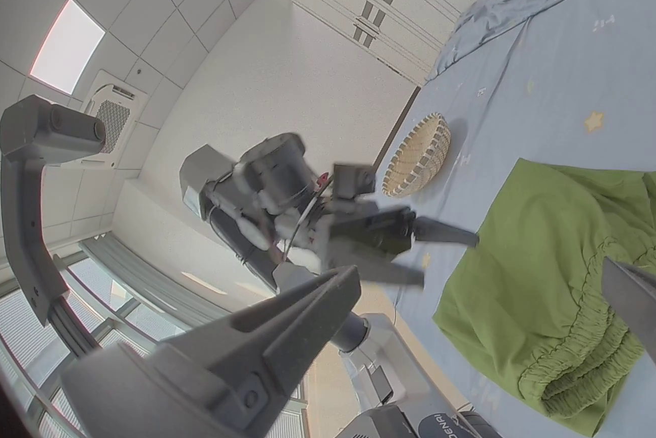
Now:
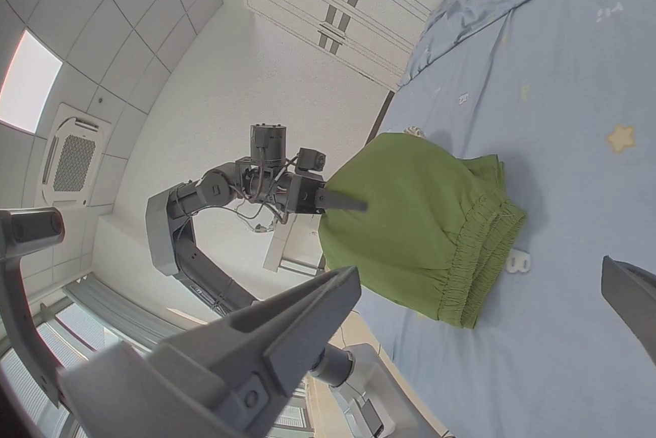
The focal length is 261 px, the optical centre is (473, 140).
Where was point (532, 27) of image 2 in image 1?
[543, 34]
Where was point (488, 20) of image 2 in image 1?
[509, 25]
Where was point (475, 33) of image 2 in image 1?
[497, 36]
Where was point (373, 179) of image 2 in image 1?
moved
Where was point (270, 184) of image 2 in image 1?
moved
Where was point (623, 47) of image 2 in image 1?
[608, 52]
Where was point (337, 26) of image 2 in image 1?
[373, 21]
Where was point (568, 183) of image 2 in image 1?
[551, 155]
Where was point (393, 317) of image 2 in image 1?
hidden
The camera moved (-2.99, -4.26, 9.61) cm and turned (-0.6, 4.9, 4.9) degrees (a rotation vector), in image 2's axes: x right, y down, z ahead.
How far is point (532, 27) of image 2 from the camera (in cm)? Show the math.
In image 1: (543, 34)
Lens distortion: too large to triangulate
Depth ≈ 55.7 cm
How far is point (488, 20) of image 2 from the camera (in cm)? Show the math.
In image 1: (509, 25)
Lens distortion: too large to triangulate
Depth ≈ 77.6 cm
